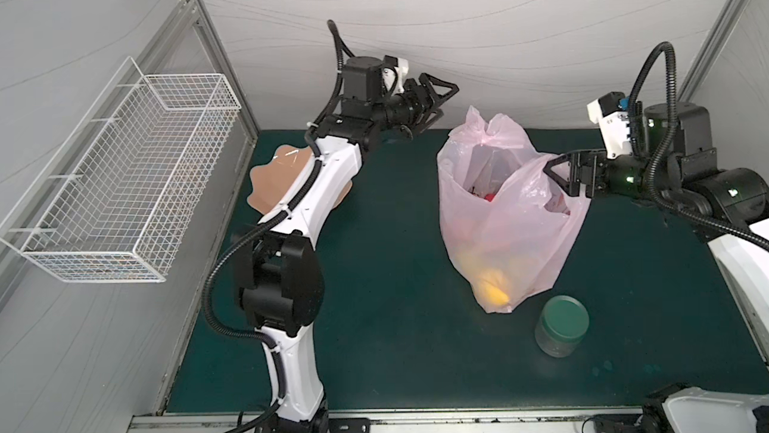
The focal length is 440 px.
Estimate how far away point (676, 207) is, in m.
0.491
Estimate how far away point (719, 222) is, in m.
0.455
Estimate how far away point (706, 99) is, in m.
1.130
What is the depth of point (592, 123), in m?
0.636
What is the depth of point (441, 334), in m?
0.875
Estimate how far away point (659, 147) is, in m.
0.522
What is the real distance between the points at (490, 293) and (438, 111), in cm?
38.0
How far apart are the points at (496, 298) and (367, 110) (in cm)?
45.6
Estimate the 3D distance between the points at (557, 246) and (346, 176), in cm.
37.7
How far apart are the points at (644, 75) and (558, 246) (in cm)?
32.1
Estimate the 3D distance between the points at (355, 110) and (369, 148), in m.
0.072
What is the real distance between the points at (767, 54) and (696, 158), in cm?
60.5
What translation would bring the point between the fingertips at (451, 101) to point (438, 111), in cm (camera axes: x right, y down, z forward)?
-2.5, 1.5, 2.5
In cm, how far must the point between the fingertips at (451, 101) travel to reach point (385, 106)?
15.3
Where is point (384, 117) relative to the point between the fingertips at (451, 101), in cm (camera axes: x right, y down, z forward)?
-11.4, 4.3, -10.4
